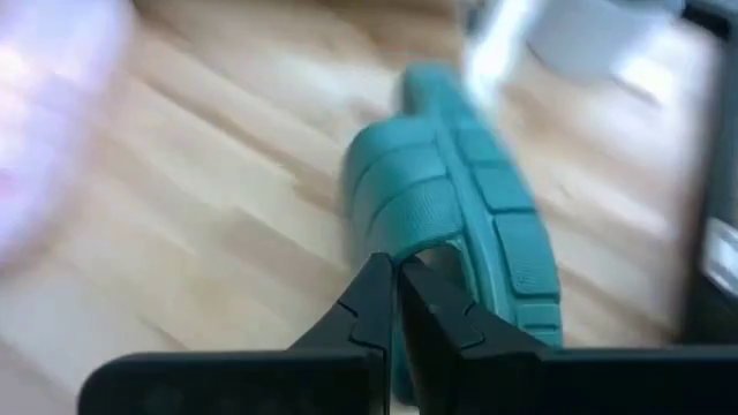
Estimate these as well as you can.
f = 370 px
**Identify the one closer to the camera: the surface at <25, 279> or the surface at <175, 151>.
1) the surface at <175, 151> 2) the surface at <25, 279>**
2)

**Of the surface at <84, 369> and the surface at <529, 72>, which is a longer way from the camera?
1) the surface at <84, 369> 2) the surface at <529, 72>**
2)

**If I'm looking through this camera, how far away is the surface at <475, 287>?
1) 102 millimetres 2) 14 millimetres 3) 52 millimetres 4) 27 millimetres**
1)

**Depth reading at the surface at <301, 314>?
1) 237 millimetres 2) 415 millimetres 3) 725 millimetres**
1)

